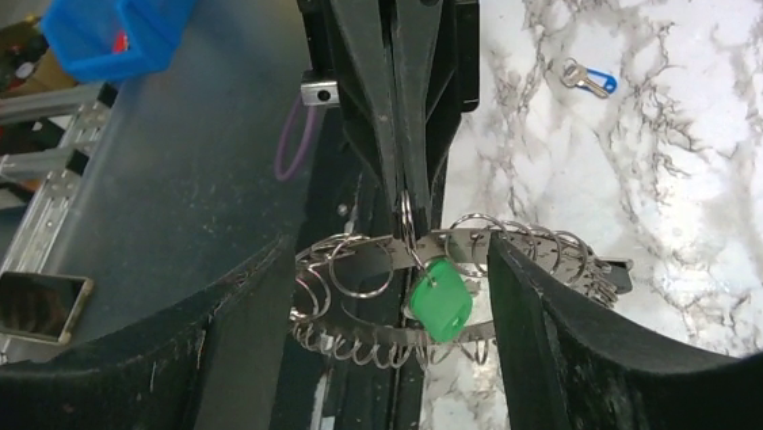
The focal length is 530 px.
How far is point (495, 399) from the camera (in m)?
0.419
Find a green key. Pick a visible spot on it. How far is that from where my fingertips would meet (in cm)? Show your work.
Where the fingertips would meet: pixel (391, 252), depth ≈ 14.9 cm
Green key: pixel (441, 301), depth ≈ 17.5 cm
Forward = object depth - fingertip depth = 17.5 - 14.9 = 2.6 cm
Right of the fingertips ≈ 1.5 cm
Down from the fingertips ≈ 2.0 cm
Total distance = sqrt(forward^2 + right^2 + down^2) = sqrt(2.6^2 + 1.5^2 + 2.0^2) = 3.6 cm
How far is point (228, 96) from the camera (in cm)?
70.7
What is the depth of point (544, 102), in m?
0.532
